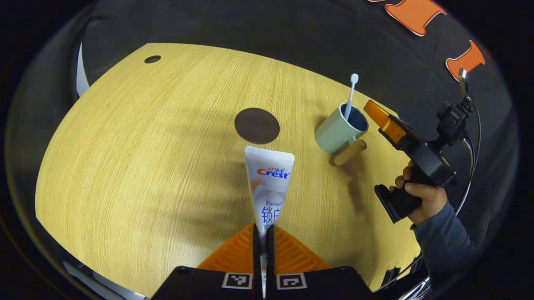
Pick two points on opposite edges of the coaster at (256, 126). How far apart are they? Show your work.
Physical span ~ 8.9 cm
Edges: (234, 126), (279, 126)
Apparent span = 279 - 234 = 45 px
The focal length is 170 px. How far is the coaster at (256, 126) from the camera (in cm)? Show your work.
Distance from the camera = focal length * physical span / apparent span = 170 * 8.9 / 45 = 33.6 cm
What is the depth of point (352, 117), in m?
0.318
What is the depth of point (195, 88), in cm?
33.0
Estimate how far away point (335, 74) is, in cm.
48.4
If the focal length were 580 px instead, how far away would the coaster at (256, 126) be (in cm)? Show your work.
Distance from the camera = focal length * physical span / apparent span = 580 * 8.9 / 45 = 114.7 cm
